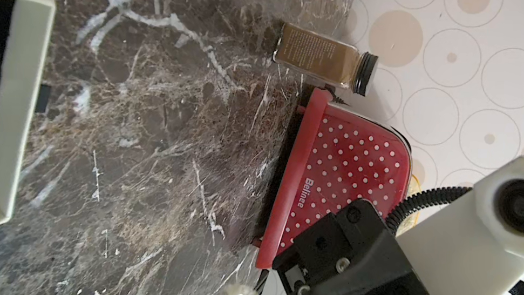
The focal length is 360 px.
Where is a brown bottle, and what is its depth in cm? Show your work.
Position in the image: (315, 54)
Edge pixels: (279, 41), (371, 76)
Apparent size = √((371 - 279)² + (76 - 41)²) = 98 px
Actual size ≈ 10.3 cm
Depth = focal length × actual size / apparent size = 360 × 10.3 / 98 = 37.8 cm
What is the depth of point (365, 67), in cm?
36.6
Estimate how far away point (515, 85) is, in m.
0.673
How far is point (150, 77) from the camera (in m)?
0.221
